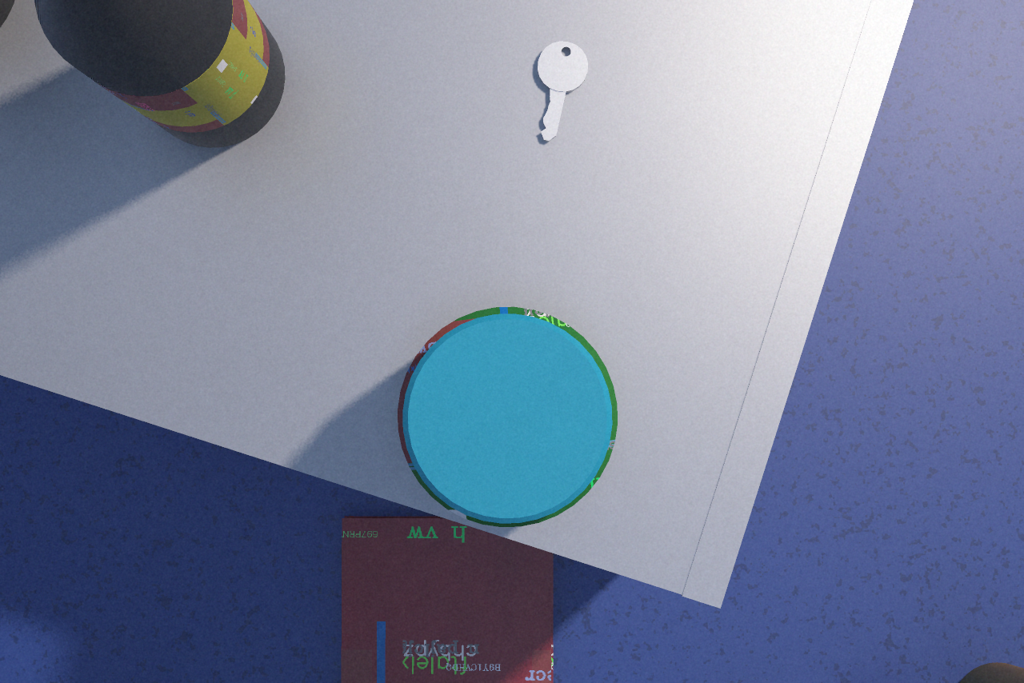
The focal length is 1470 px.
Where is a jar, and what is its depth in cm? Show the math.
Location: (507, 417)
Opposite edges: (398, 417), (617, 417)
Size in the image = 617 - 398 = 219 px
Real size ~ 7.7 cm
Distance from the camera = focal length * real size / size in the image = 1470 * 7.7 / 219 = 51.7 cm
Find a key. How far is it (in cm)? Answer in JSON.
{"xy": [560, 80], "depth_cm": 61.0}
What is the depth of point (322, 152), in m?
0.613
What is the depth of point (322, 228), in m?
0.613
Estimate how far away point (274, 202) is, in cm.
61.3
